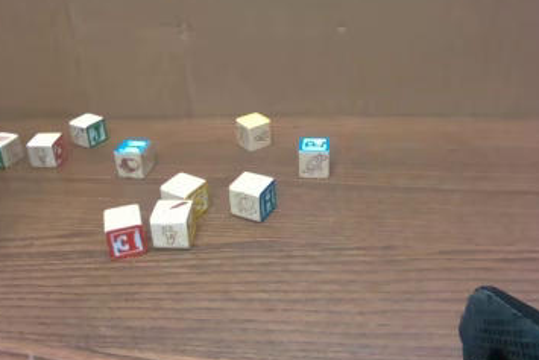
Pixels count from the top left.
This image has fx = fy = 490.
Q: If the white cube at pixel x=173, y=222 slid into the pale wooden cube at pixel x=254, y=186, which way would the pale wooden cube at pixel x=254, y=186 get knocked from the camera's view, right or left?
A. left
B. right
A: B
Q: Which side of the white cube at pixel x=173, y=222 is the inner side, facing the pale wooden cube at pixel x=254, y=186, in the image, right or left?
A. right
B. left
A: A
